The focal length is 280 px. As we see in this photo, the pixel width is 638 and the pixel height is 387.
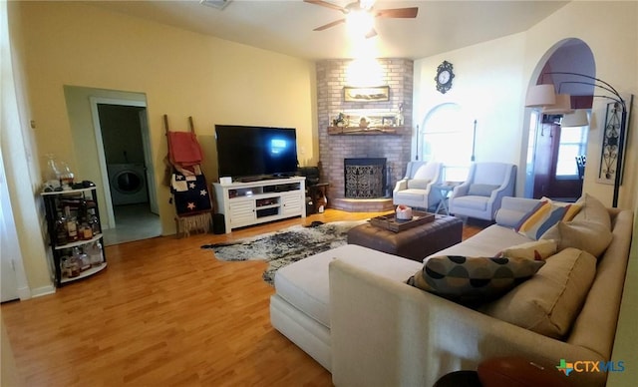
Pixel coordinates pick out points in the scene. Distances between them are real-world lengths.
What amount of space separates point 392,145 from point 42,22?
498cm

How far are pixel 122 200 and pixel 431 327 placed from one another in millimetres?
6912

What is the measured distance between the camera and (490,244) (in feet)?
6.88

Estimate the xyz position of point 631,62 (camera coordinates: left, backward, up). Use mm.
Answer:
(-2819, -2496, 1182)

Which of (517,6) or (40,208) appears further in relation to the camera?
(517,6)

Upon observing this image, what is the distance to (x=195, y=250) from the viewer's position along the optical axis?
3.23 meters

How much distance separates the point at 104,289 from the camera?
2.36 meters

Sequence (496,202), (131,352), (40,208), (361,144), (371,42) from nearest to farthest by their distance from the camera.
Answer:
1. (131,352)
2. (40,208)
3. (496,202)
4. (371,42)
5. (361,144)

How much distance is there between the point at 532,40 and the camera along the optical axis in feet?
12.4

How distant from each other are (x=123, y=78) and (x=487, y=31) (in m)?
4.88

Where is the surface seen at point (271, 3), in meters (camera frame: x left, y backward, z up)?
(0.52, -3.05, 2.09)

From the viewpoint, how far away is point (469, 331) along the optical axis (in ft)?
2.61

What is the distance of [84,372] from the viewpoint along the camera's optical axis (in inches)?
58.2

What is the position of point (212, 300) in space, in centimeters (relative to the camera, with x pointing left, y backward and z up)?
(82, -214, -83)

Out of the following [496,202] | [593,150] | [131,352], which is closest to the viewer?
[131,352]

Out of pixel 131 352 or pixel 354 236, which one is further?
pixel 354 236

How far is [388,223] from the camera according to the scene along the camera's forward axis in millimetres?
2510

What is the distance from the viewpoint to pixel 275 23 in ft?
11.6

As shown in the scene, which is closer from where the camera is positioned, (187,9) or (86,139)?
(187,9)

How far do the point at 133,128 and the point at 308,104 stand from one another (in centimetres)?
425

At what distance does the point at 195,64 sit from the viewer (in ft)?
12.7

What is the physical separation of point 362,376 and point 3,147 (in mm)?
2855

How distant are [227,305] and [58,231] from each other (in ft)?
5.76
